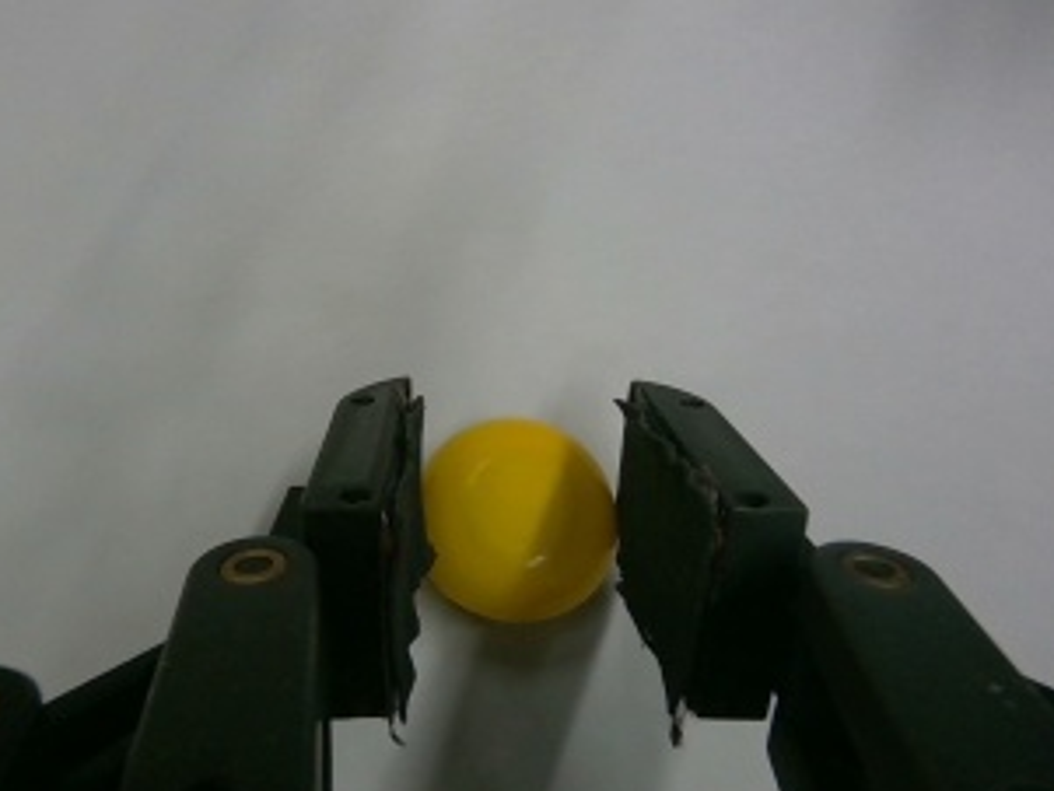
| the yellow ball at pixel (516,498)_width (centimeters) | 2 |
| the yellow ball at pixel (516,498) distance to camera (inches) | 4 |
